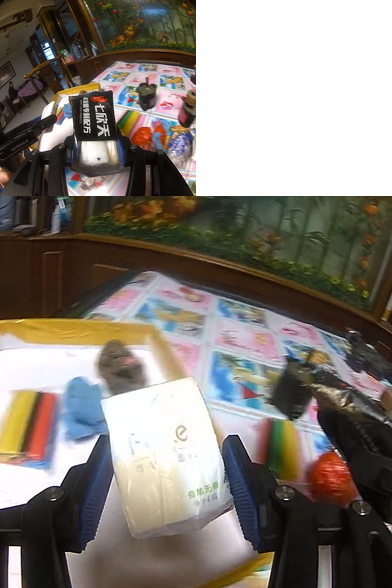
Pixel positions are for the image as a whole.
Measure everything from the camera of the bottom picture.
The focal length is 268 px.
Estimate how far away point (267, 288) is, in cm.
126.7
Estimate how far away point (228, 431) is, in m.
0.298
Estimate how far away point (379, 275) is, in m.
1.153
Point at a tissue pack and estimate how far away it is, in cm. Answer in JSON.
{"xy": [166, 459], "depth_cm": 10.7}
